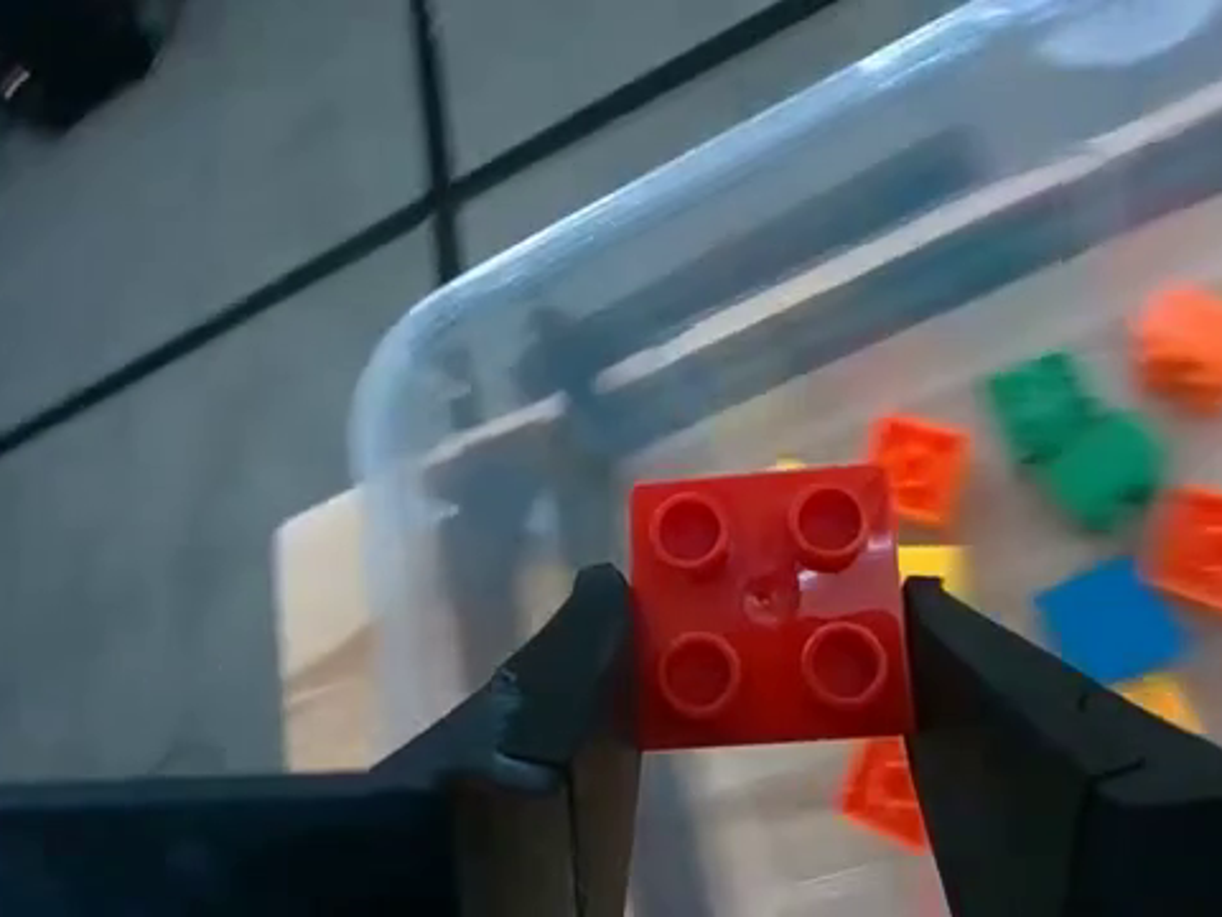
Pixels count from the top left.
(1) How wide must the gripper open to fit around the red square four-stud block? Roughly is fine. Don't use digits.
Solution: Three centimetres
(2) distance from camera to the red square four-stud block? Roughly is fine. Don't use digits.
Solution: Nine centimetres
